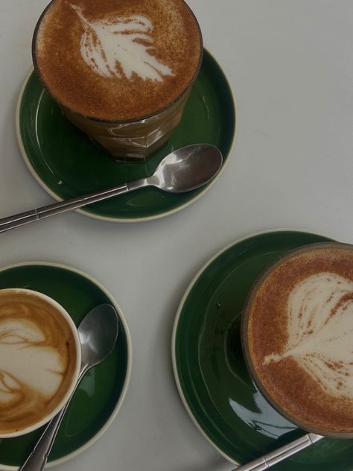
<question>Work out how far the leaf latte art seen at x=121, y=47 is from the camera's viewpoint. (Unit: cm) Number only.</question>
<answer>40</answer>
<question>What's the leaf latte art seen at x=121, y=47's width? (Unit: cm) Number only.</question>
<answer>4</answer>
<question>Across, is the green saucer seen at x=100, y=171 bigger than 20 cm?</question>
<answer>No</answer>
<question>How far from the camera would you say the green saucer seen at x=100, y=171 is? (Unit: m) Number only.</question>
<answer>0.44</answer>
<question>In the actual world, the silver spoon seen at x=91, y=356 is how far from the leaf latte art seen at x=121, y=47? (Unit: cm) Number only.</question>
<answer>18</answer>
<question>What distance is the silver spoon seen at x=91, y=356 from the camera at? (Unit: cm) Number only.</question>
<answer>41</answer>
